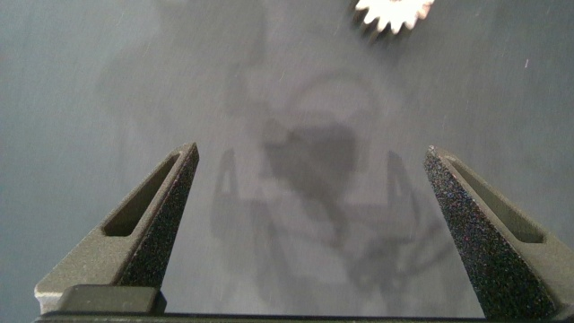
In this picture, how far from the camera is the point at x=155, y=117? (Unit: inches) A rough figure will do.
7 in
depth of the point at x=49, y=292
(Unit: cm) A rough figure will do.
6 cm
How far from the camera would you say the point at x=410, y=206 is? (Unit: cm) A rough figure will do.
19 cm
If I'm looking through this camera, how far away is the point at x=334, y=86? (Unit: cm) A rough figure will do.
19 cm
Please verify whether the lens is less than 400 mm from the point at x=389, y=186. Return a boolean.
True
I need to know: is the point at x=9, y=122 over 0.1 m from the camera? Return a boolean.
True
